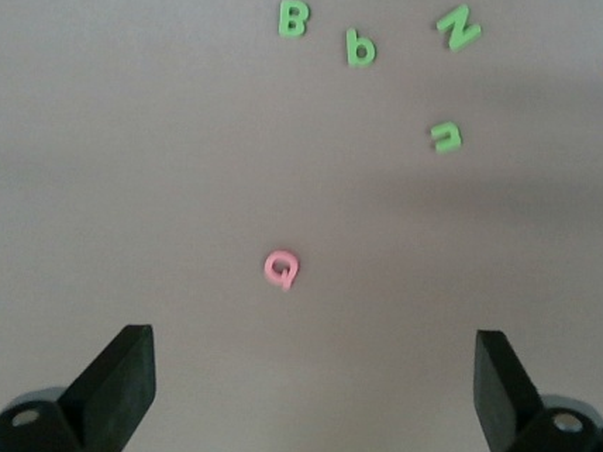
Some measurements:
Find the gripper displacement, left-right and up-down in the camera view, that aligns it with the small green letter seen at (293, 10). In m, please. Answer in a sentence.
In the plane perpendicular to the gripper's axis, the tool must move to align with the small green letter seen at (293, 10) by 0.041 m left and 0.158 m up.

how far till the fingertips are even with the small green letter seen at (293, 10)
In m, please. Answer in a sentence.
Ignoring sideways offset, the small green letter seen at (293, 10) is ahead of the fingertips along the gripper's pointing direction by 0.343 m.

